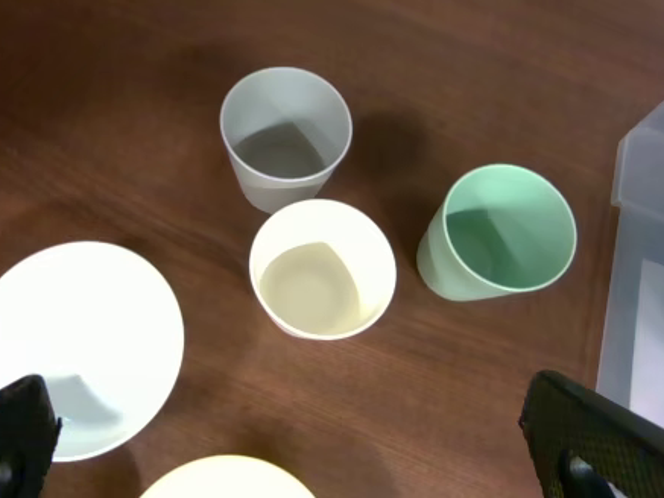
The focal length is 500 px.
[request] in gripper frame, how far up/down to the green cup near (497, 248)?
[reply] down 9.4 cm
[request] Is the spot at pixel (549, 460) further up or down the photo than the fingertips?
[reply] down
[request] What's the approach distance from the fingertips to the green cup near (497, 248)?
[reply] 23.4 cm
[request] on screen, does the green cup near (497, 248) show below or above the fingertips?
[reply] above
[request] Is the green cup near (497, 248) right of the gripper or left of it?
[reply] right
